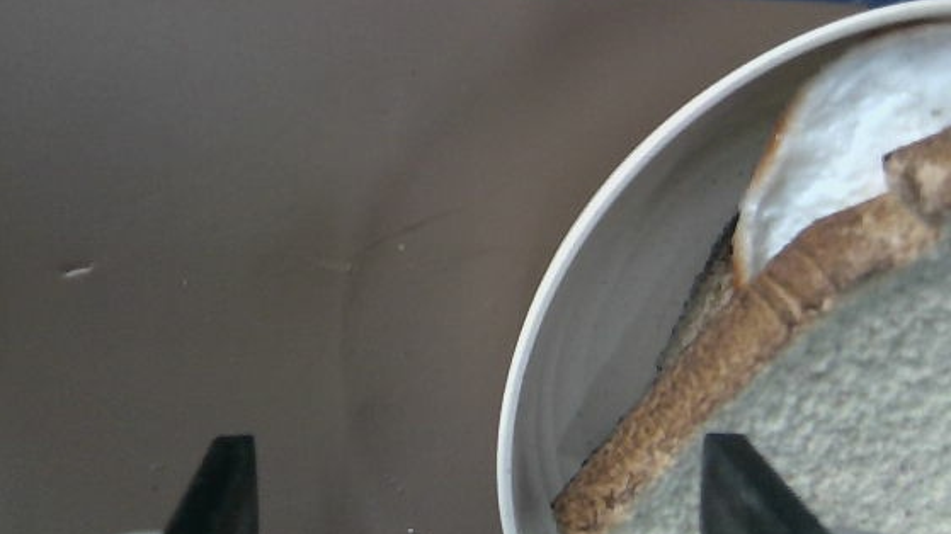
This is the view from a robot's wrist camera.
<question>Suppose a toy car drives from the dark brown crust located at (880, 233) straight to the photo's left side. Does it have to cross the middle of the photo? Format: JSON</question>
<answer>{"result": "yes"}</answer>
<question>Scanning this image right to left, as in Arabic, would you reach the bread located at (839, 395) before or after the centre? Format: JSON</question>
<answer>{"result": "before"}</answer>
